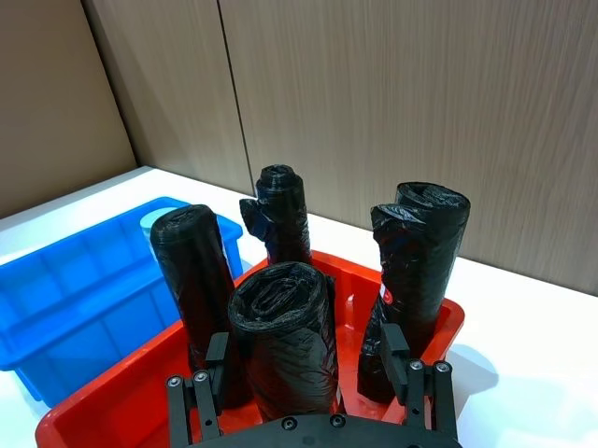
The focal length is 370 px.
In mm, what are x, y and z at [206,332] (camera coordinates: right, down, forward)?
(-63, 74, 252)

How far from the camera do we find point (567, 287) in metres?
0.372

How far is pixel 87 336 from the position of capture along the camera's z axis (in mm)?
310

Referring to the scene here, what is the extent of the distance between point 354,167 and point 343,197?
0.171ft

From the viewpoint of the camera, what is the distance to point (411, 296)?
23.5cm

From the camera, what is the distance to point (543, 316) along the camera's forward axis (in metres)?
0.342

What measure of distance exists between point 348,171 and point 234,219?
0.202m

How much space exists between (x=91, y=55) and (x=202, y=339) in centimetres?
75.9

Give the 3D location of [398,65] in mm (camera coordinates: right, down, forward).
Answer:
(106, -168, 386)

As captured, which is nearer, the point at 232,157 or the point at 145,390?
the point at 145,390

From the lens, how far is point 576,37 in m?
0.283

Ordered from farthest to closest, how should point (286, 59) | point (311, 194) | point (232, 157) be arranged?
point (232, 157) → point (311, 194) → point (286, 59)

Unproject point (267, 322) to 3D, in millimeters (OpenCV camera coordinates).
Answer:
(-12, 39, 147)

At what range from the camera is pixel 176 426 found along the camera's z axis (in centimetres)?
11.6

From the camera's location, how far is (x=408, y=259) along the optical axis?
0.733 feet

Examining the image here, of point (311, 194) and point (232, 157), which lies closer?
point (311, 194)

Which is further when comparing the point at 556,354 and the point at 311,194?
the point at 311,194

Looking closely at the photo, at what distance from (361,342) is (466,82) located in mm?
265

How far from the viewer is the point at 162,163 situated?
32.58 inches

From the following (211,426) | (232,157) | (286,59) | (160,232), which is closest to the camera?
(211,426)

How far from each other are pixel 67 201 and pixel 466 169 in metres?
0.733

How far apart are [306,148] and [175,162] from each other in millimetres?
382

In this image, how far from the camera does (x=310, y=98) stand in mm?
483
